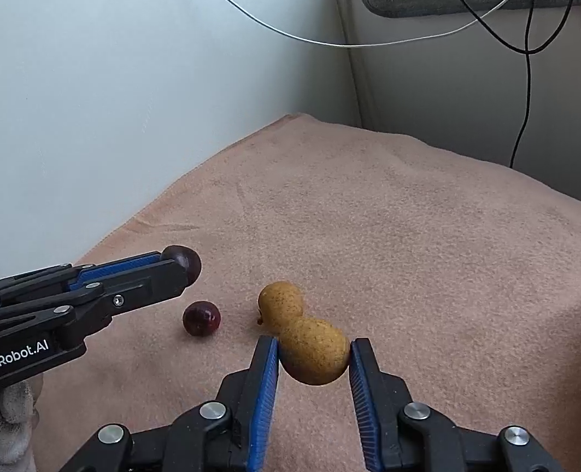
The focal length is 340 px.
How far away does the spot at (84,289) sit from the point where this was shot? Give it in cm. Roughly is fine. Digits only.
12
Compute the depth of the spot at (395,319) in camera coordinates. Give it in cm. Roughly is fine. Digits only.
18
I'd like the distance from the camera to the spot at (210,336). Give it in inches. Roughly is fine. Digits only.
8
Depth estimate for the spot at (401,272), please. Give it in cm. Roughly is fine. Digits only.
20
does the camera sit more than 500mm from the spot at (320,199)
no
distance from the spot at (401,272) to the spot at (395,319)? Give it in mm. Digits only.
35
